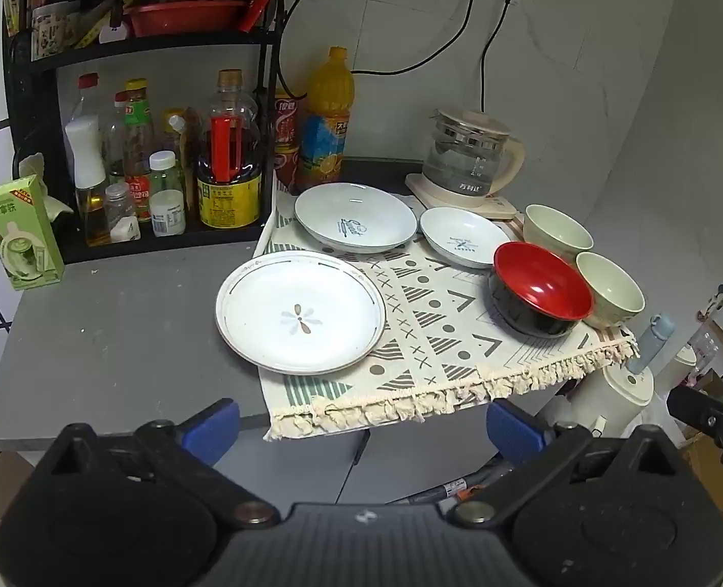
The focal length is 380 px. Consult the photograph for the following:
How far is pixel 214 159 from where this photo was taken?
0.471 metres

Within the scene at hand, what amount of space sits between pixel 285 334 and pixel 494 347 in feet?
0.901

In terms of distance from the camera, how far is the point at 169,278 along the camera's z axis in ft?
1.586

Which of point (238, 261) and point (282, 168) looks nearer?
point (238, 261)

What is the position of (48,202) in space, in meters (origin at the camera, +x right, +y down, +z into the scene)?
(-0.491, -0.150, 0.431)

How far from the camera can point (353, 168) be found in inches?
29.93

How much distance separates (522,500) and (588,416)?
3.627 feet

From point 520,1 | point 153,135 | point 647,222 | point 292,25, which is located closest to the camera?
point 153,135

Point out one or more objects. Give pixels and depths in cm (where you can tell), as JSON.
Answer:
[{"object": "green carton", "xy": [20, 232]}, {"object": "red-and-black bowl", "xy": [542, 287], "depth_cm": 55.9}, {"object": "glass kettle", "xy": [470, 155]}, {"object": "smaller white plate", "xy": [463, 237], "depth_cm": 67.6}, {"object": "patterned cloth", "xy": [420, 328], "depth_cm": 49.0}, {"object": "orange juice bottle", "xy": [328, 120], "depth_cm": 60.0}]

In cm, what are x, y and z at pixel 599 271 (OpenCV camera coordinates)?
(44.1, -4.5, 60.7)

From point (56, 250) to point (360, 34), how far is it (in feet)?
2.058

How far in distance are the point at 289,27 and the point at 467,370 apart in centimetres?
62.0

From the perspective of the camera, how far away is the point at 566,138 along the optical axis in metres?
0.908

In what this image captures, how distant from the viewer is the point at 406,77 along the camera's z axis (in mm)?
674

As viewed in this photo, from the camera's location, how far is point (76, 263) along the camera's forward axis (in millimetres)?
468

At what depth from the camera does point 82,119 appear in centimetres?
37.2

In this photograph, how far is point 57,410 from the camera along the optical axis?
12.01 inches

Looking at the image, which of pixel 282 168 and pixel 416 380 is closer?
pixel 416 380
